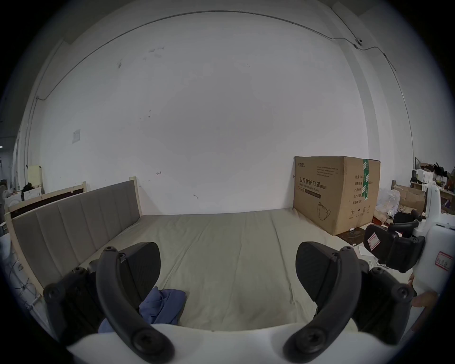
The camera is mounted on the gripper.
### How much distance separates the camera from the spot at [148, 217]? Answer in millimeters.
~1085 millimeters

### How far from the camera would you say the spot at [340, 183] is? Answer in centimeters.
~61.1 centimeters

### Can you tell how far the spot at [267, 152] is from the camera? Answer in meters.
~1.133 meters

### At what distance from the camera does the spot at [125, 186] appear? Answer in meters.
~0.916 meters

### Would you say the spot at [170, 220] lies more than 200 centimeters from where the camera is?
no

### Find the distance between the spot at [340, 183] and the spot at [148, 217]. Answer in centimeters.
~151.0 centimeters

